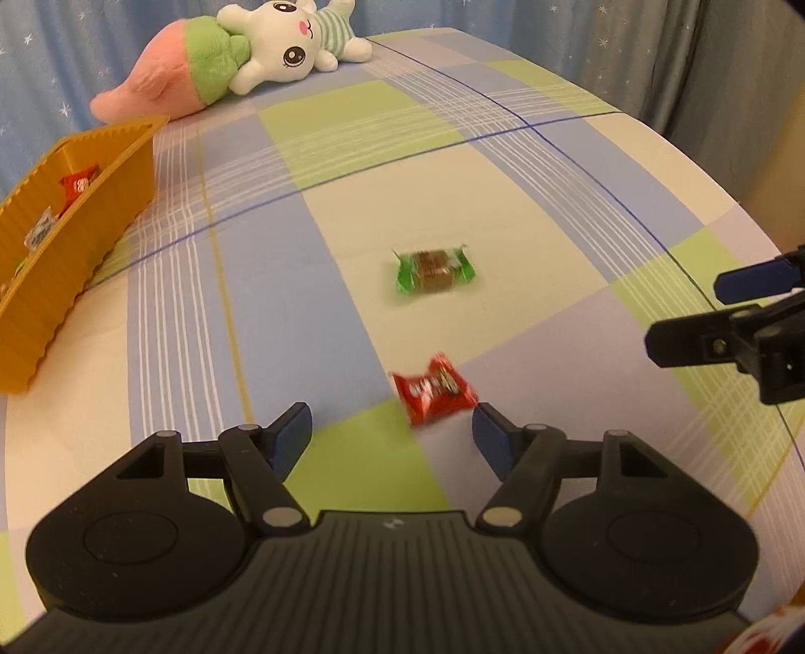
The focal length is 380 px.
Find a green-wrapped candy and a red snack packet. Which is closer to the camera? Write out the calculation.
Green-wrapped candy: pixel (434, 270), depth ≈ 19.6 cm
Red snack packet: pixel (434, 391), depth ≈ 15.5 cm
Comparison: 15.5 < 19.6
Closer to the camera: red snack packet
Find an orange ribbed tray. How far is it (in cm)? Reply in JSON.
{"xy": [108, 201], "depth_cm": 21.3}
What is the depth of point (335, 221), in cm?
24.0
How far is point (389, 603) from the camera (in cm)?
4.1
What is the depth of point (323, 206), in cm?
25.0
